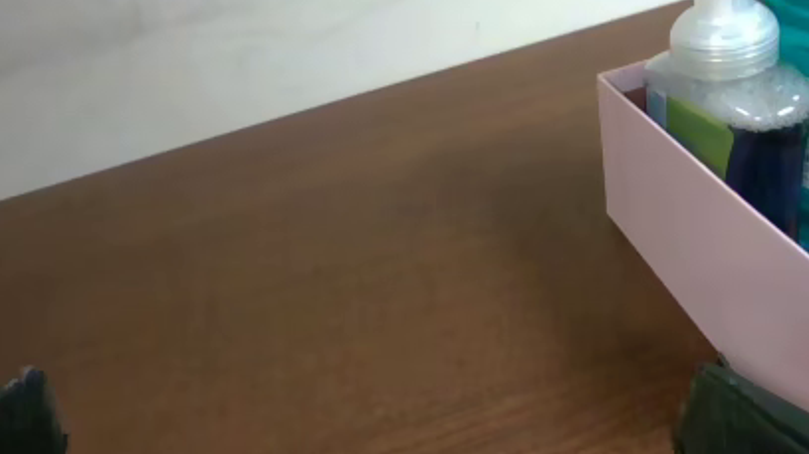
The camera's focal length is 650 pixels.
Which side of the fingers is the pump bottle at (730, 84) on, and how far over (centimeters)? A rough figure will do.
Roughly 15 cm to the right.

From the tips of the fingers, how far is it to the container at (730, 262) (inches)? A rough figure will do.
My estimate: 8 in.

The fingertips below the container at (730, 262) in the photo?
Yes.

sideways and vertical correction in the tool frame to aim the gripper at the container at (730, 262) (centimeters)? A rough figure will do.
You'd move 14 cm to the right and 7 cm down.

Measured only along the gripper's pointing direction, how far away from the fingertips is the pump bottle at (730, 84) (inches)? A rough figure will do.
7 in.

